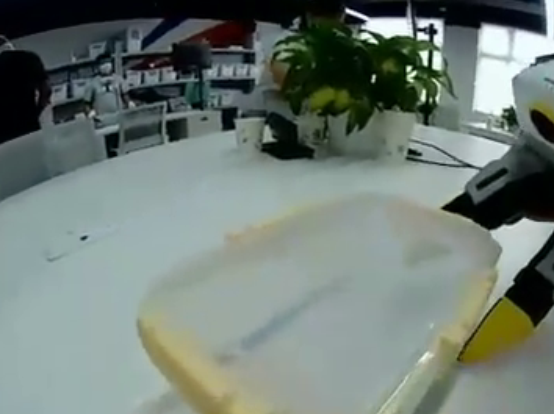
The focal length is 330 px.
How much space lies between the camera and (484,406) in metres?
0.126

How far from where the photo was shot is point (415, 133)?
123.9 cm

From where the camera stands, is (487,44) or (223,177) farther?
(487,44)

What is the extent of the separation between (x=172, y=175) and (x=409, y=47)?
0.522m

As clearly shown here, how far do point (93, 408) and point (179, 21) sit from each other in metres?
6.421

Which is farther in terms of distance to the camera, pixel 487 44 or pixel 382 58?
pixel 487 44

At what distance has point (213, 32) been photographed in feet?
18.448

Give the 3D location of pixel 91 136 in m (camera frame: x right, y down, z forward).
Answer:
(-0.595, -0.257, 0.934)

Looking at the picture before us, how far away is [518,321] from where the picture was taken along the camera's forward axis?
5.25 inches

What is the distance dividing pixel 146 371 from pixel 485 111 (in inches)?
237.59

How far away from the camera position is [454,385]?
0.144 m

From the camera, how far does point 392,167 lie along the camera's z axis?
2.030 ft

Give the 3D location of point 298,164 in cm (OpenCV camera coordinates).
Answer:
(3.9, -8.2, 63.3)

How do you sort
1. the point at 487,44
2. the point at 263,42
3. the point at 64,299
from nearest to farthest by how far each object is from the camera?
1. the point at 64,299
2. the point at 487,44
3. the point at 263,42

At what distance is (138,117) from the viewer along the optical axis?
2819mm

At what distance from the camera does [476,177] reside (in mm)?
200

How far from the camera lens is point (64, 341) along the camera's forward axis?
0.191 metres

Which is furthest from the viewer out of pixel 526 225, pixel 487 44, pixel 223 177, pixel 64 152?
pixel 487 44

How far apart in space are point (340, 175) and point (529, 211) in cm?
38.5

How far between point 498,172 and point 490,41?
20.472 feet

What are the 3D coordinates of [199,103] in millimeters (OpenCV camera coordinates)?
(-1065, -1434, 4291)

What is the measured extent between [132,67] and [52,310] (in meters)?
5.858

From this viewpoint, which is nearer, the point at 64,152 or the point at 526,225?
the point at 526,225
